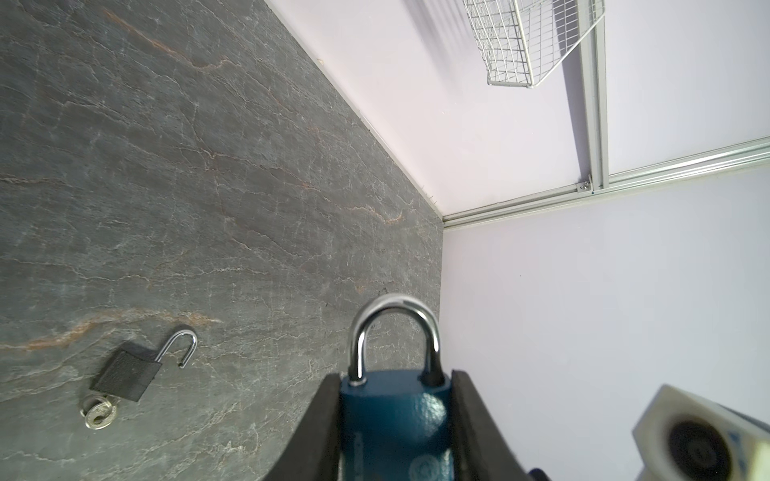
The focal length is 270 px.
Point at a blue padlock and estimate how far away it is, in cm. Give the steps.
Pixel: (397, 436)
Opposite edges: (340, 389), (450, 386)
Span in the image = √((450 - 340)² + (389 - 386)²) = 110 px
Physical span ≈ 3.4 cm
Distance from the camera = focal length × physical span / span in the image = 270 × 3.4 / 110 = 8.3 cm
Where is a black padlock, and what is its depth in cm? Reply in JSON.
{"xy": [129, 373], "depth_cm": 21.2}
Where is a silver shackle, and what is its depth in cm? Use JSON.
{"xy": [391, 303], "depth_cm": 9.0}
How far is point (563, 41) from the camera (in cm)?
41.3
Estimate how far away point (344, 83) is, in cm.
51.4
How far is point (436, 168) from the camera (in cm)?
69.1
